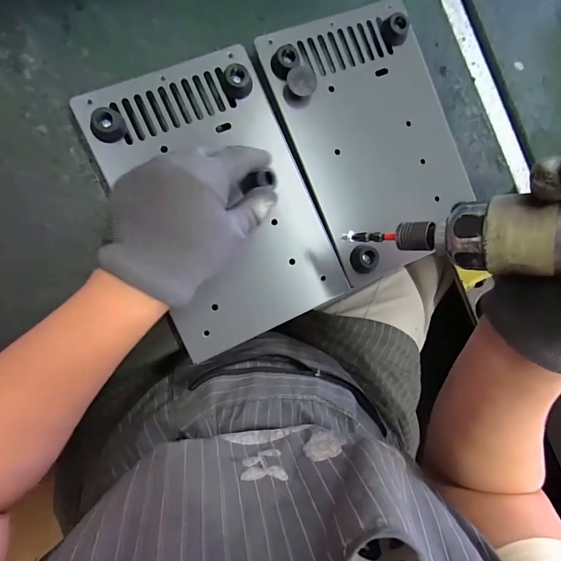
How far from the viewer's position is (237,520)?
0.201m

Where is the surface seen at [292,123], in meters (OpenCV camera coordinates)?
(0.010, -0.136, 0.317)

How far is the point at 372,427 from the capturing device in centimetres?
36.5

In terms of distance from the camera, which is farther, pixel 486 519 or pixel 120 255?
pixel 486 519

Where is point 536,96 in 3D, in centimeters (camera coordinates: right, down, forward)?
(26.3, -18.9, 37.0)

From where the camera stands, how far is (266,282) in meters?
0.311

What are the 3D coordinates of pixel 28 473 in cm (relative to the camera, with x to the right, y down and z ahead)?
(-16.4, 12.6, 23.5)

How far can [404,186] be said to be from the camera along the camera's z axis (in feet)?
1.096

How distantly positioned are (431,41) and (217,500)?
43.9 cm

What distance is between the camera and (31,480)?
0.780 feet

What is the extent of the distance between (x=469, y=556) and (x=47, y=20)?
0.483 m

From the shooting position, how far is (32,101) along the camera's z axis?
298 mm

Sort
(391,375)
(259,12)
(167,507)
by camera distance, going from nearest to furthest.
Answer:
1. (167,507)
2. (259,12)
3. (391,375)

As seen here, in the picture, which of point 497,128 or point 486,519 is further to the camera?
point 497,128

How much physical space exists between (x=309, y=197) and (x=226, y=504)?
0.782ft

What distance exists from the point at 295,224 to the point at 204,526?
225mm

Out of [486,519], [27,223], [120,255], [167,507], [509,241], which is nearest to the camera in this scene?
[509,241]

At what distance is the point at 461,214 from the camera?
195 mm

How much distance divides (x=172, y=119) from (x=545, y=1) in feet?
1.327

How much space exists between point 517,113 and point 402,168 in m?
0.150

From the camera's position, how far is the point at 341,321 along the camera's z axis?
1.593ft

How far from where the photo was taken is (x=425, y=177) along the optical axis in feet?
1.108

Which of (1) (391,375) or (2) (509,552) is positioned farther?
(1) (391,375)
